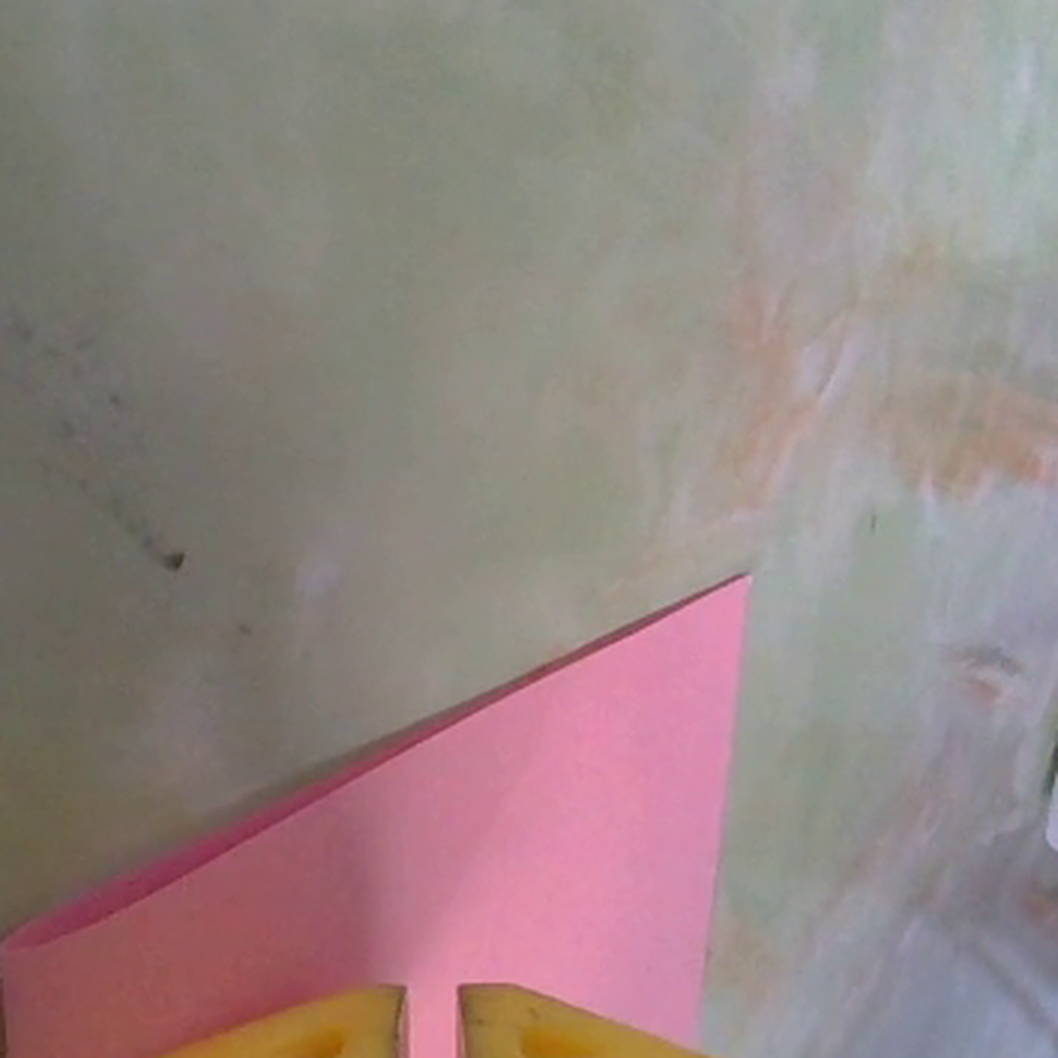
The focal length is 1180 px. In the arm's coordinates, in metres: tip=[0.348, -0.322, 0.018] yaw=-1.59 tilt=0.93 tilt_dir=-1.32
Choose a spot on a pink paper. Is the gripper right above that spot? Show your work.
Pink paper: at (531, 840)
Where the gripper would land: (385, 945)
Gap right in the picture ~ 0.021 m
Gap up in the picture ~ 0.001 m
Picture right, in the arm's axes = (cos(yaw), sin(yaw)) = (cos(-1.59), sin(-1.59)) = (-0.019, -1.000)
Picture up, in the arm's axes = (-sin(yaw), cos(yaw)) = (1.000, -0.019)
Move = gap right * picture right + gap up * picture up = 0.021 * (-0.019, -1.000) + 0.001 * (1.000, -0.019) = (0.001, -0.021) m
Goal = tip + move = (0.348, -0.322) + (0.001, -0.021) = (0.349, -0.343) m
Length of the move = sqrt(0.001**2 + (-0.021)**2) = 0.021 m
Lined up (within 0.02 m)? 0.021 >= 0.02, so no
